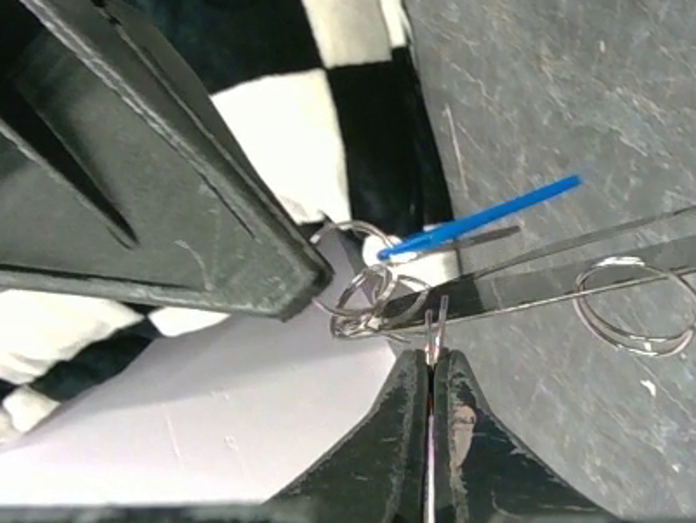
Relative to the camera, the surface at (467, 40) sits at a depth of 497 mm.
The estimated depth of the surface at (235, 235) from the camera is 143 mm.
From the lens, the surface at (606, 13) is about 360 mm away.
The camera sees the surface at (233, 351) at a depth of 832 mm.
